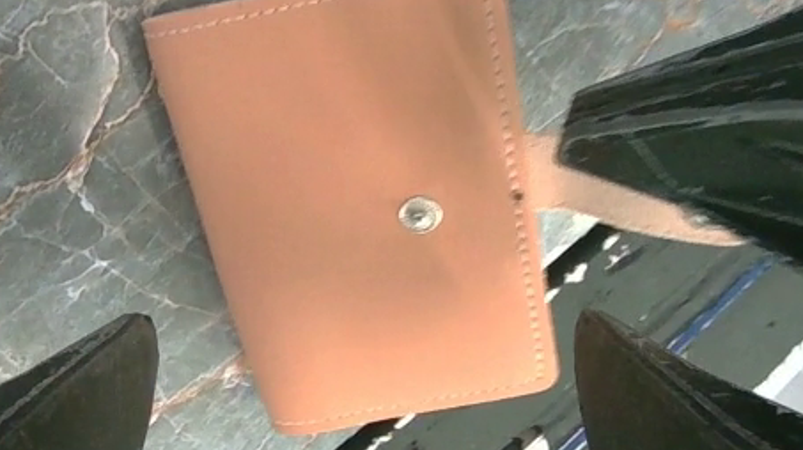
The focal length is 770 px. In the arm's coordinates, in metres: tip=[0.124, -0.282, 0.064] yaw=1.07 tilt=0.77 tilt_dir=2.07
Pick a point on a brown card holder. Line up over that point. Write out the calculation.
Brown card holder: at (373, 178)
Spot straight below the gripper: (301, 286)
Gap right in the picture ≈ 0.013 m
Gap up in the picture ≈ 0.026 m
Picture right, in the arm's axes = (cos(yaw), sin(yaw)) = (cos(1.07), sin(1.07)) = (0.480, 0.877)
Picture up, in the arm's axes = (-sin(yaw), cos(yaw)) = (-0.877, 0.480)
Move = gap right × picture right + gap up × picture up = 0.013 × (0.480, 0.877) + 0.026 × (-0.877, 0.480) = (-0.017, 0.024) m
Target = tip + move = (0.124, -0.282) + (-0.017, 0.024) = (0.107, -0.258) m
Distance to move = √((-0.017)² + 0.024²) = 0.029 m
Lined up to begin with (within 0.02 m)? 0.029 ≥ 0.02, so no
